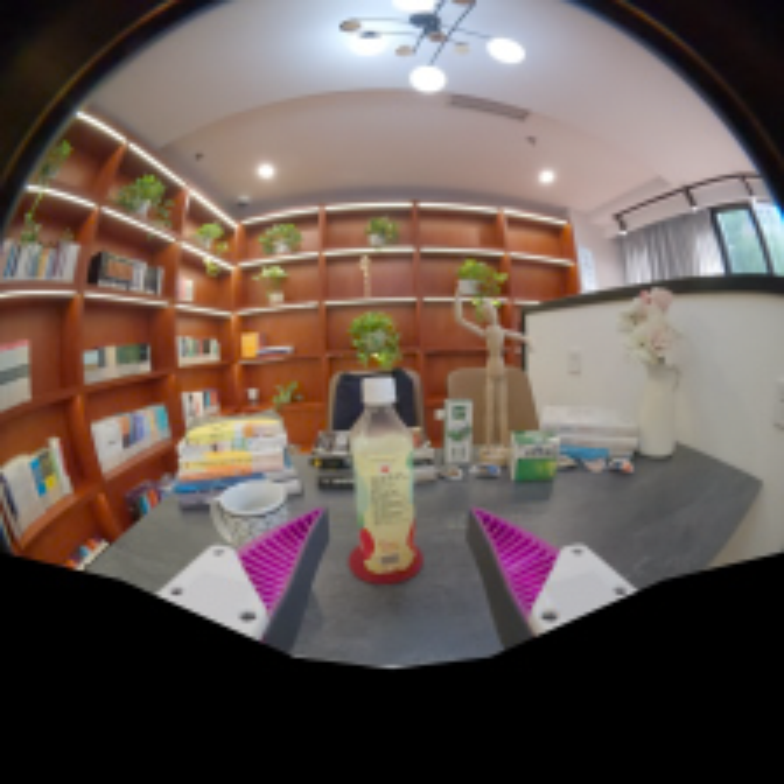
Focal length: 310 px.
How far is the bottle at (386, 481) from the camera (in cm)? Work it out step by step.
Real size ≈ 5.2 cm
Opposite edges: (355, 481), (411, 481)
Apparent size = 411 - 355 = 56 px
Distance from the camera = focal length × real size / apparent size = 310 × 5.2 / 56 = 28.8 cm
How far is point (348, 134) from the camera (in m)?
1.47
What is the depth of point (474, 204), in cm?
234.2
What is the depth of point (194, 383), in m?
2.01
